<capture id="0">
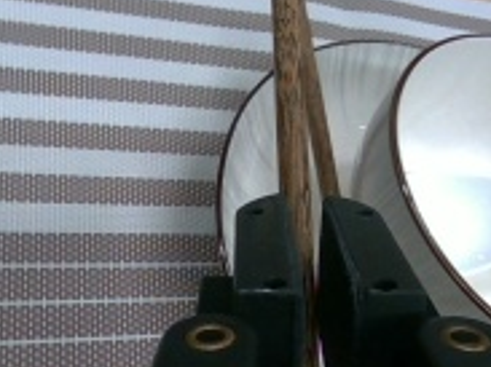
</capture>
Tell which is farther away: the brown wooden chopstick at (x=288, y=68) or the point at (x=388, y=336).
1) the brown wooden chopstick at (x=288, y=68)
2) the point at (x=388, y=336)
1)

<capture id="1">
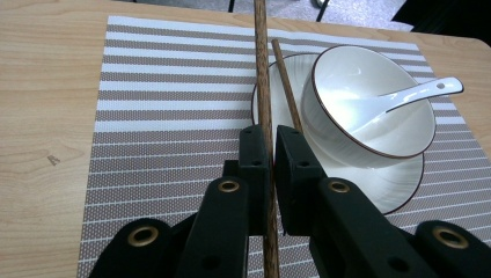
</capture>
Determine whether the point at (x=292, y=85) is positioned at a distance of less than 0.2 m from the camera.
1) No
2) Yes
1)

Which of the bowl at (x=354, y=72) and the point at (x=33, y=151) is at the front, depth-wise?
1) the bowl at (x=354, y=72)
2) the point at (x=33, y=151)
2)

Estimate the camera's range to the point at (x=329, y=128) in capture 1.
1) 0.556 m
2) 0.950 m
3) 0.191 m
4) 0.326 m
3)

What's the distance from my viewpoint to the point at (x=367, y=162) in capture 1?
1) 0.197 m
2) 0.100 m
1)

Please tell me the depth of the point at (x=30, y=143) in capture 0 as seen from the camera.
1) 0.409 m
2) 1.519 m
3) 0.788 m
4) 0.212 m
4)

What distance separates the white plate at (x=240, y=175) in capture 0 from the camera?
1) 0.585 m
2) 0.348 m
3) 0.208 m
3)

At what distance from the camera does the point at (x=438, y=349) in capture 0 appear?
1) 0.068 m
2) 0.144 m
1)

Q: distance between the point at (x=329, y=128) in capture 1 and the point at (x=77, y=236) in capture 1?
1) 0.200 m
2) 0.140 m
1)

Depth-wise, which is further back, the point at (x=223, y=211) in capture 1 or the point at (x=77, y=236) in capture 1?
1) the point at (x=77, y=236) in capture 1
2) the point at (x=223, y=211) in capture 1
1)

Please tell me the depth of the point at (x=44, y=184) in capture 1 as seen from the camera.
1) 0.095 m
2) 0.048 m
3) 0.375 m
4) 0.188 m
4)

